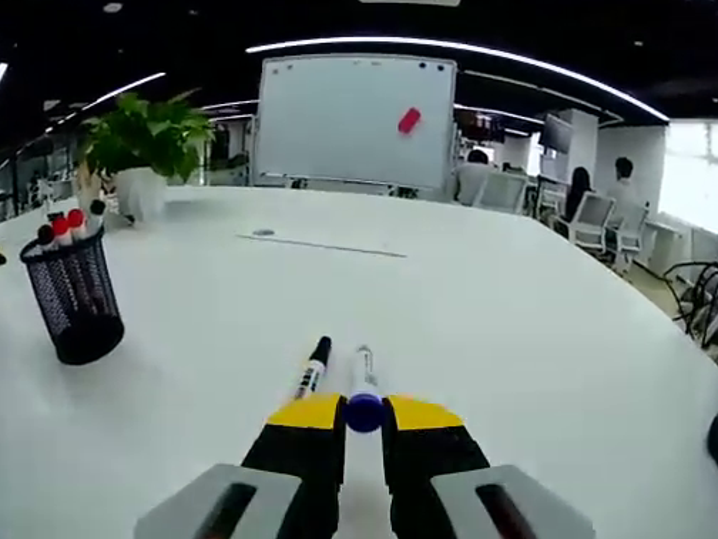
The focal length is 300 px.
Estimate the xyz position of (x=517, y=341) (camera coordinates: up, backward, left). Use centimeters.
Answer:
(-7.2, -26.0, -15.6)

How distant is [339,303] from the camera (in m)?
0.318

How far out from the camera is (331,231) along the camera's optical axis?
57.5 cm

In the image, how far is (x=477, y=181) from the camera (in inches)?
91.76

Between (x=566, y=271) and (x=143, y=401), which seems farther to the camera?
(x=566, y=271)

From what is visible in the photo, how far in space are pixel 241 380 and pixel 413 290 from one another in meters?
0.227

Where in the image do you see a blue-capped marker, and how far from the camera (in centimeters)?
(365,409), 10.4 centimeters

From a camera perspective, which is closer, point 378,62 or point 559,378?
point 559,378

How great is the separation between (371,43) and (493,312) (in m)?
4.708

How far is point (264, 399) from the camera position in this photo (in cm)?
18.1

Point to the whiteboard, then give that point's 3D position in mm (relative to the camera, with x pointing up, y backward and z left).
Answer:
(355, 121), at (666, -1245, 13)

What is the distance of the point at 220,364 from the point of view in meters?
0.208

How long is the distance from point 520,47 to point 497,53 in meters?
0.362

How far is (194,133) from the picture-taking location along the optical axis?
0.635 metres

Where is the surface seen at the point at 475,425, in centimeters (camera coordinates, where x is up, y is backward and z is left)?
(-10.3, -16.9, -7.7)

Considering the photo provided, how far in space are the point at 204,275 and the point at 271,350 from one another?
185mm

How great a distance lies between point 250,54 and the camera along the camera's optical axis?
12.441 ft

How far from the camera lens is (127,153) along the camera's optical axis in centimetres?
50.3

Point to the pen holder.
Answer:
(74,295)

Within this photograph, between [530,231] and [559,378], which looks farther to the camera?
[530,231]
